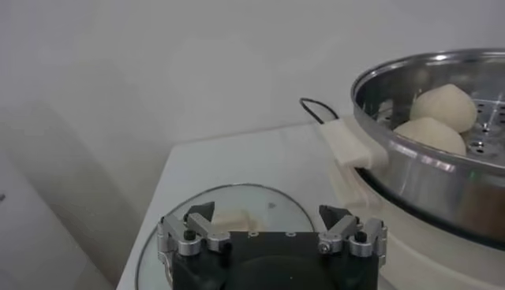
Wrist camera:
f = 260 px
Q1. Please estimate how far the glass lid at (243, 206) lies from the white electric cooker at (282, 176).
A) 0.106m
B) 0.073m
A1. A) 0.106m

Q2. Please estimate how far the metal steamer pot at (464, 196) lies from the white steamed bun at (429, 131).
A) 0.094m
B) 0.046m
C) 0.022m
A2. A) 0.094m

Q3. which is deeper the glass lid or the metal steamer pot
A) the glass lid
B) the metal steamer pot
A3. A) the glass lid

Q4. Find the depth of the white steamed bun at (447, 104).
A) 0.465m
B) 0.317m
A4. B) 0.317m

